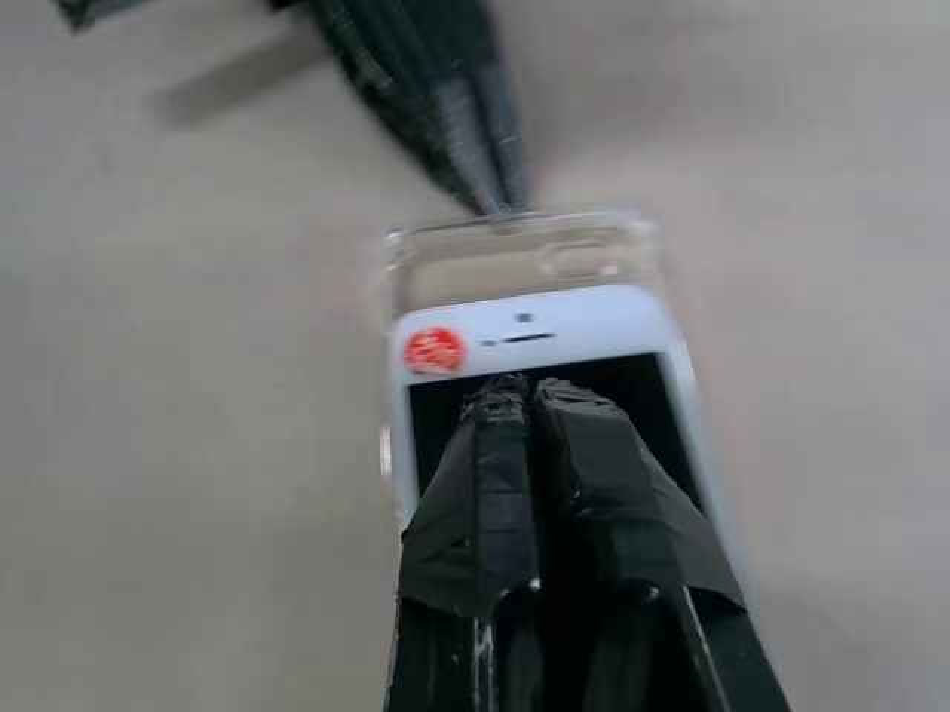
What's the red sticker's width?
roughly 0.011 m
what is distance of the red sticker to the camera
roughly 0.112 m
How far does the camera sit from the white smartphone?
roughly 0.114 m
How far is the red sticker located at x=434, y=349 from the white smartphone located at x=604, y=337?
roughly 0.033 m
